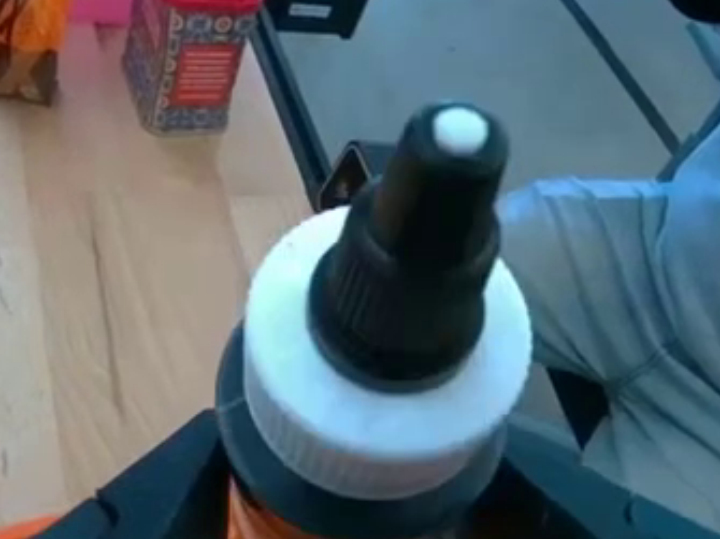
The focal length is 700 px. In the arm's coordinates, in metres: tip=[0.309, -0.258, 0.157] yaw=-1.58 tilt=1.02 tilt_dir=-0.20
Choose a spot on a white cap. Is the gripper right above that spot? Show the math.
White cap: pixel (370, 430)
Going straight down, the gripper lands at: (336, 431)
Offset right in the picture ≈ -0.011 m, ignoring height (the point only appears right of the landing spot because of the viewpoint)
Offset up in the picture ≈ -0.018 m
Picture right, in the arm's axes = (cos(yaw), sin(yaw)) = (cos(-1.58), sin(-1.58)) = (-0.009, -1.000)
Picture up, in the arm's axes = (-sin(yaw), cos(yaw)) = (1.000, -0.009)
Move = offset right × picture right + offset up × picture up = -0.011 × (-0.009, -1.000) + (-0.018) × (1.000, -0.009) = (-0.018, 0.011) m
Goal = tip + move = (0.309, -0.258) + (-0.018, 0.011) = (0.291, -0.247) m
Length of the move = √((-0.018)² + 0.011²) = 0.021 m
Lined up (within 0.02 m)? 0.021 ≥ 0.02, so no
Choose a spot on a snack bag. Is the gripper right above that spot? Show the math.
Snack bag: pixel (20, 5)
Going straight down, the gripper lands at: (336, 431)
Offset right in the picture ≈ -0.096 m
Offset up in the picture ≈ 0.235 m
Picture right, in the arm's axes = (cos(yaw), sin(yaw)) = (cos(-1.58), sin(-1.58)) = (-0.009, -1.000)
Picture up, in the arm's axes = (-sin(yaw), cos(yaw)) = (1.000, -0.009)
Move = offset right × picture right + offset up × picture up = -0.096 × (-0.009, -1.000) + 0.235 × (1.000, -0.009) = (0.236, 0.094) m
Goal = tip + move = (0.309, -0.258) + (0.236, 0.094) = (0.545, -0.164) m
Length of the move = √(0.236² + 0.094²) = 0.254 m
Lined up (within 0.02 m)? 0.254 ≥ 0.02, so no
